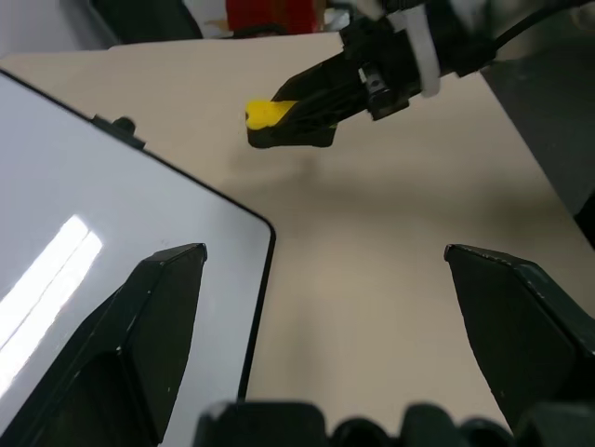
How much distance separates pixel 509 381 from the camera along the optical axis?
0.075 metres

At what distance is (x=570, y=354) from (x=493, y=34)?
0.705 ft

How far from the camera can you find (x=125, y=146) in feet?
0.740

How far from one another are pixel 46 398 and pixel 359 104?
0.234 metres

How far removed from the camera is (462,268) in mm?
97

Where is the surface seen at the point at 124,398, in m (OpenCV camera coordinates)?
(-0.030, 0.030, 0.062)

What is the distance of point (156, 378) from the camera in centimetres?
6.8

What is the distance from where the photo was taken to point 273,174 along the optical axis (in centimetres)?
32.4

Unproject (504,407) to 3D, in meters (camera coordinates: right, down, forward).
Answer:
(0.043, 0.038, 0.076)

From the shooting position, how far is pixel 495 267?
0.263 ft

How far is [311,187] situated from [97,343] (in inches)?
10.19

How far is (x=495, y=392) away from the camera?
79mm

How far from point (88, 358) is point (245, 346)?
0.153m

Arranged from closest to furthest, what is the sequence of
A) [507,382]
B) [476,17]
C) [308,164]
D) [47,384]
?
[47,384]
[507,382]
[476,17]
[308,164]

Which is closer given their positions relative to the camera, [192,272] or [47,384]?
[47,384]

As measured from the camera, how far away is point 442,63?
22.1 cm

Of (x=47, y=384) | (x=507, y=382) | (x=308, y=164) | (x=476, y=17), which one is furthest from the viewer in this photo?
(x=308, y=164)

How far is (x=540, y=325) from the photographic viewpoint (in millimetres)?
66

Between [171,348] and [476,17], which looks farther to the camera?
[476,17]

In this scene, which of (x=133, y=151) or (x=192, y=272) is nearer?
(x=192, y=272)

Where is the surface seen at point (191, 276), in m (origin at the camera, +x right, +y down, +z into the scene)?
(-0.027, 0.013, 0.093)

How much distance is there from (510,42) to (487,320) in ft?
0.670

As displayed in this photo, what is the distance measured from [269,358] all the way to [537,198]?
0.240 m
